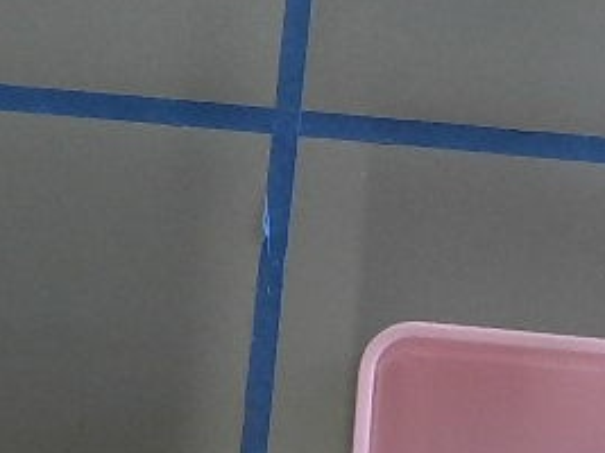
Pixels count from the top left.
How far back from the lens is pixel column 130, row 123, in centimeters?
40 centimeters
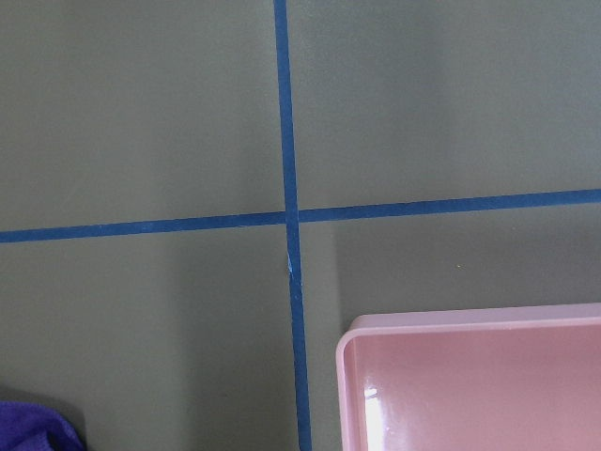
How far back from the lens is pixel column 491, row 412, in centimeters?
32 centimeters
